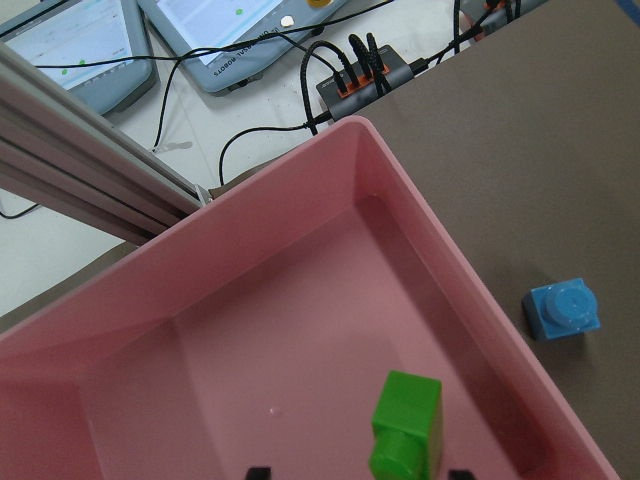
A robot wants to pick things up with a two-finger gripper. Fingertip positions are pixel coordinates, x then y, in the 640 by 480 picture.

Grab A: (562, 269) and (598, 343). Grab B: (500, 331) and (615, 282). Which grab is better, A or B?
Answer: A

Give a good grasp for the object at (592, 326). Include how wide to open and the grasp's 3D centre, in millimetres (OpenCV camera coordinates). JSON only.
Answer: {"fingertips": [[546, 269], [583, 352]], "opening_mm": 54, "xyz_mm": [153, 45, 290]}

